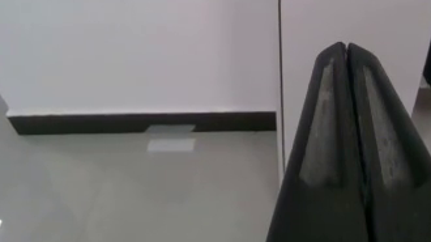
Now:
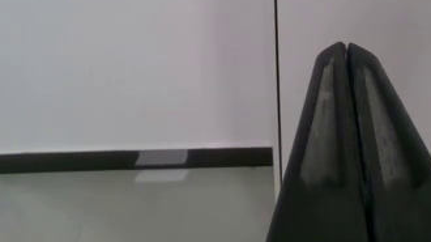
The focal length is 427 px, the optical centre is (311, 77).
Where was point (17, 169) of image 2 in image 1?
[43, 131]
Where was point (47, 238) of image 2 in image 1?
[71, 190]
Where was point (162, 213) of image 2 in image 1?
[174, 170]
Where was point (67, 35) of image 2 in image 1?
[93, 2]
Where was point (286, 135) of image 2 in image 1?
[287, 80]
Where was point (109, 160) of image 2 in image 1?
[126, 123]
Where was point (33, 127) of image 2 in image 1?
[58, 90]
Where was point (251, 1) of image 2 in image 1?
out of view
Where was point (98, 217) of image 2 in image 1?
[117, 173]
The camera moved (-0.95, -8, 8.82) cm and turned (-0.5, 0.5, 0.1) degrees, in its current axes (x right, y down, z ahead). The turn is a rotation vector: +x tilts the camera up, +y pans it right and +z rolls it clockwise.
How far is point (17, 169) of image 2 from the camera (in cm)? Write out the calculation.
In image 1: (43, 131)
Lens distortion: small
With the camera's turn undone = (43, 131) rotated by (0.5, -0.5, -0.1) degrees = (38, 128)
Disparity in y = 128 - 169 = -41 px
Pixels from centre = 128 - 77 = 51 px
Depth = (focal length × move down - pixels from centre × move ahead) / disparity = (427 × (-8) - 51 × 8.82) / (-41) = (-3416 - 449.82) / (-41) = -3865.82 / (-41) = 94.3 cm
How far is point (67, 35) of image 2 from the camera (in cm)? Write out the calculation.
In image 1: (93, 2)
Lens distortion: small
With the camera's turn undone = (93, 2) rotated by (0.5, -0.5, -0.1) degrees = (88, -2)
Disparity in y = -2 - 35 = -37 px
Pixels from centre = -2 - 77 = -79 px
Depth = (focal length × move down - pixels from centre × move ahead) / disparity = (427 × (-8) - (-79) × 8.82) / (-37) = (-3416 - (-696.78)) / (-37) = -2719.22 / (-37) = 73.5 cm
